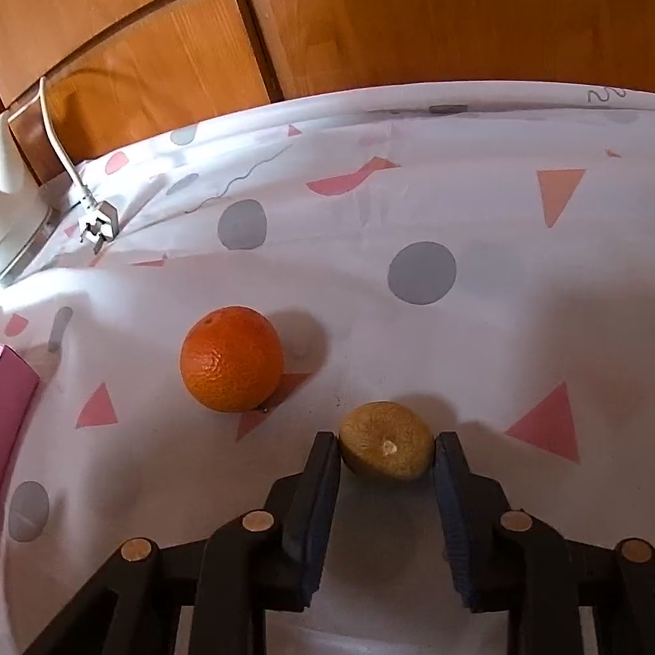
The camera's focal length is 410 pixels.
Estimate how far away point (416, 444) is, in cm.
11.3
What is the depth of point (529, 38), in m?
0.24
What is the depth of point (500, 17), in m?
0.23
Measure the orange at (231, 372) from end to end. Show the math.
Physical size ≈ 3.8 cm
Edge pixels: (231, 306), (231, 413)
Size in pixels = 413 - 306 = 107 px
